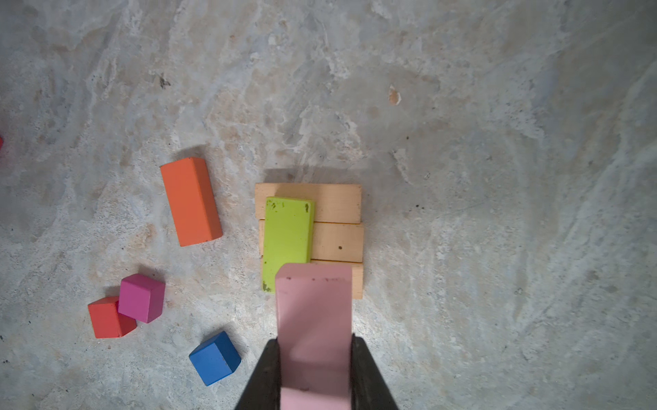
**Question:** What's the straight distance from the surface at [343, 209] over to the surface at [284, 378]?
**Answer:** ~9.6 cm

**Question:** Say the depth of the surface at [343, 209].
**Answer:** ~15.5 cm

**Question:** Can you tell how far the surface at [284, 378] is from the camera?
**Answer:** ~9.2 cm

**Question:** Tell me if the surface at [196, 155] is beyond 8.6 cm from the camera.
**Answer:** yes

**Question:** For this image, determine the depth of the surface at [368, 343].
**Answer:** ~17.9 cm

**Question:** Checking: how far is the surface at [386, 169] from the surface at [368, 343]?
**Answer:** ~12.4 cm

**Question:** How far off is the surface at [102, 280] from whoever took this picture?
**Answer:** ~21.6 cm

